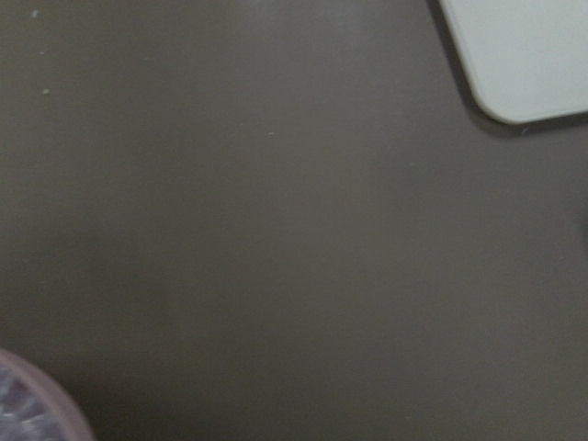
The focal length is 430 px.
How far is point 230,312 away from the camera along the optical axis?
31.3cm

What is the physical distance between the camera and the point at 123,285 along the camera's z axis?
31.1cm

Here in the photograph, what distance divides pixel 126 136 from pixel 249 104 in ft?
0.328

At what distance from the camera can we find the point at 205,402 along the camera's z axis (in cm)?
29.9

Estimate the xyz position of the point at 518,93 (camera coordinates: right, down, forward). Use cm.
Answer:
(19.3, -11.2, 36.8)

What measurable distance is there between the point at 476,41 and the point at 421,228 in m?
0.178

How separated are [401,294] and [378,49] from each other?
8.23 inches

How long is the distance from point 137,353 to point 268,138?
0.618 ft

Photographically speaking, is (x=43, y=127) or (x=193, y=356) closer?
(x=193, y=356)

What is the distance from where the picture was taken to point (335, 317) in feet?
1.046

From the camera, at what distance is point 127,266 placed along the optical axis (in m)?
0.314

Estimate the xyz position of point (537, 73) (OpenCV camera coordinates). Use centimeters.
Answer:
(21.4, -13.2, 37.5)

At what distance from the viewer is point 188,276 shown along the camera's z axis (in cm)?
31.6

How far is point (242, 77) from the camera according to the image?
0.352 metres

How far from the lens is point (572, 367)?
1.069 ft

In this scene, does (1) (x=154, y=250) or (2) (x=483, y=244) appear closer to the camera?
(1) (x=154, y=250)

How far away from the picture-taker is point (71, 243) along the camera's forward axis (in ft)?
1.032

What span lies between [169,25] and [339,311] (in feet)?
0.893

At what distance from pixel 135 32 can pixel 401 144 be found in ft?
0.781

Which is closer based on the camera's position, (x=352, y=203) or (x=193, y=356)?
(x=193, y=356)

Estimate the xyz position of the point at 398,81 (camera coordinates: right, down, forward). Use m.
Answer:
(0.088, -0.121, 0.364)
